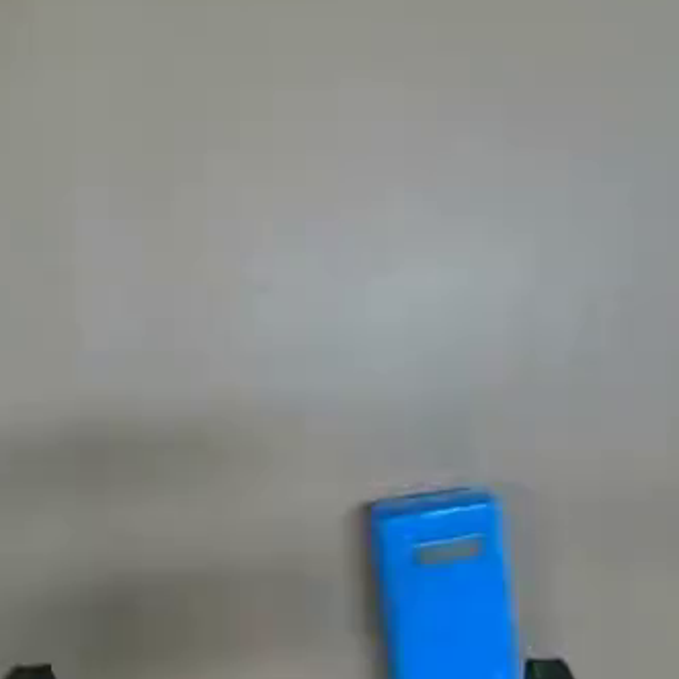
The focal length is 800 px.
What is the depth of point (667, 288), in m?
0.380
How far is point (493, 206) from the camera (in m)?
0.369
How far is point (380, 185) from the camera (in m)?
0.363
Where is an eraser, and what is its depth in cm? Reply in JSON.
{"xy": [446, 620], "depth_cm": 33.9}
